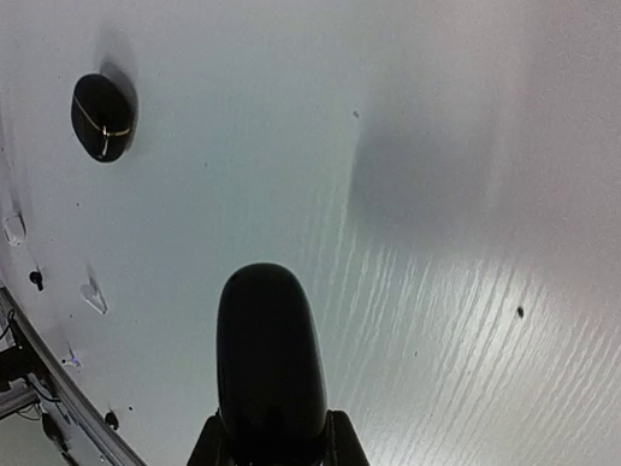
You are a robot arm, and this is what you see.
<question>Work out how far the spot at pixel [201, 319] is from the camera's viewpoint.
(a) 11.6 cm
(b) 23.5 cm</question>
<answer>(b)</answer>
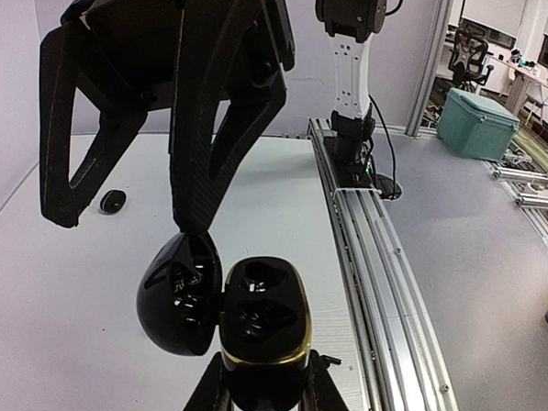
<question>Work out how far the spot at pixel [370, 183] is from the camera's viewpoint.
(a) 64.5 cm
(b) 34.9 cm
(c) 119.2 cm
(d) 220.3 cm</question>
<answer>(a)</answer>
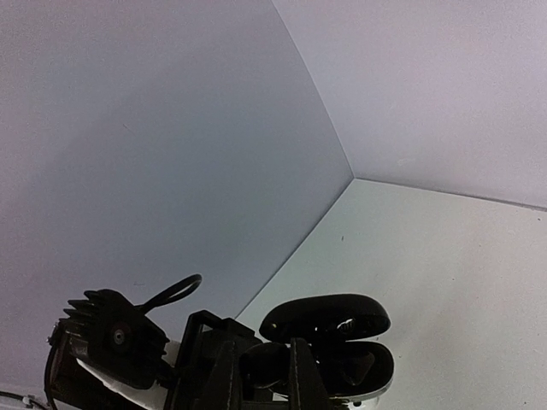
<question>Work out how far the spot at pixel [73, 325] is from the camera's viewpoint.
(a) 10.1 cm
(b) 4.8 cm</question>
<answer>(a)</answer>
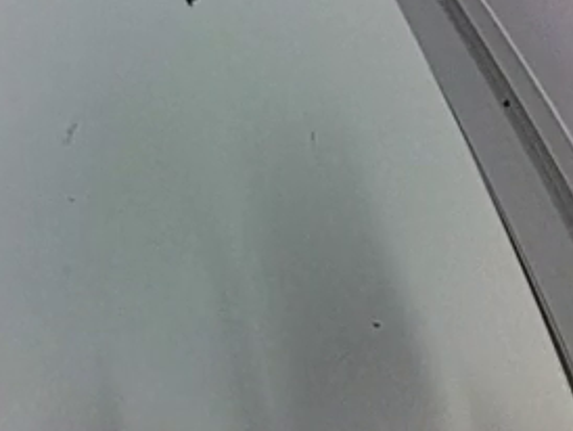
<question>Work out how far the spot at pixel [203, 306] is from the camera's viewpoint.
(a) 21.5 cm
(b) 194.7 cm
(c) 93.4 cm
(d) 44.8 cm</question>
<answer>(a)</answer>
